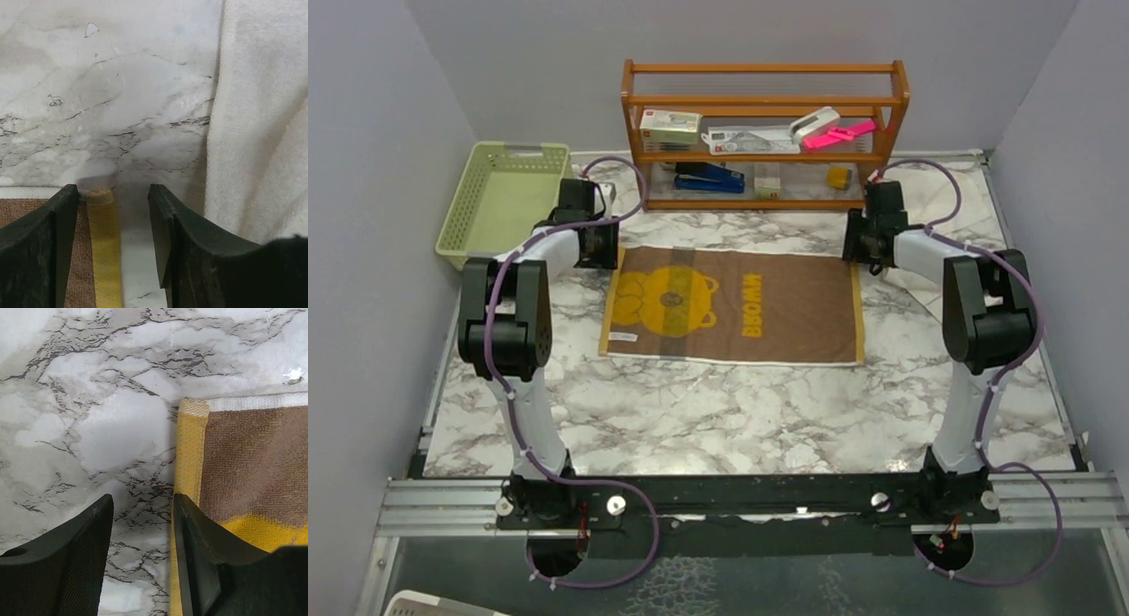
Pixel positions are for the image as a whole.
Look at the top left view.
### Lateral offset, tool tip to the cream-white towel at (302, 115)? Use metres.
Right 0.088 m

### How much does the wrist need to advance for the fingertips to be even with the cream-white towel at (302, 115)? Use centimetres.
Roughly 1.3 cm

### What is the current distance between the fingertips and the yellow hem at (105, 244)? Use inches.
Roughly 1.3 in

